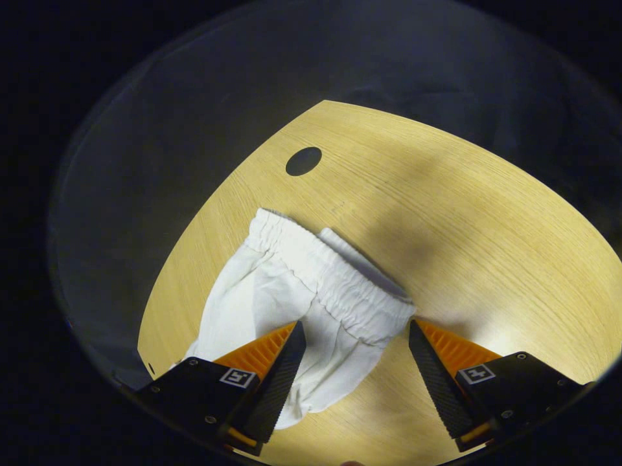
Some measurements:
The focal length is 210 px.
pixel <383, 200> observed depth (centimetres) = 17.6
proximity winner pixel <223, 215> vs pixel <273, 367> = pixel <273, 367>
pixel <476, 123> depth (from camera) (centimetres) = 30.5
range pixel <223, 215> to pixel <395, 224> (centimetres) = 23.8
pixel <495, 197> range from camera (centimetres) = 12.5
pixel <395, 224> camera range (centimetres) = 16.2
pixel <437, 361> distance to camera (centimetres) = 7.1
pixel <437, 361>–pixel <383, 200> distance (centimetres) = 15.1
